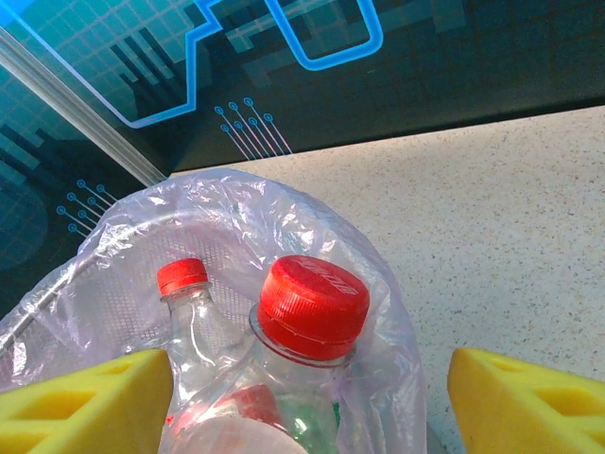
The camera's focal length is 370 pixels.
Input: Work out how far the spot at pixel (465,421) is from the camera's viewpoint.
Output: ~8.5 centimetres.
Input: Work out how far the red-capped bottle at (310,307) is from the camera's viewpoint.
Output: ~9.4 centimetres.
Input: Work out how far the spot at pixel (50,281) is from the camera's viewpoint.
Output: ~23.5 centimetres.
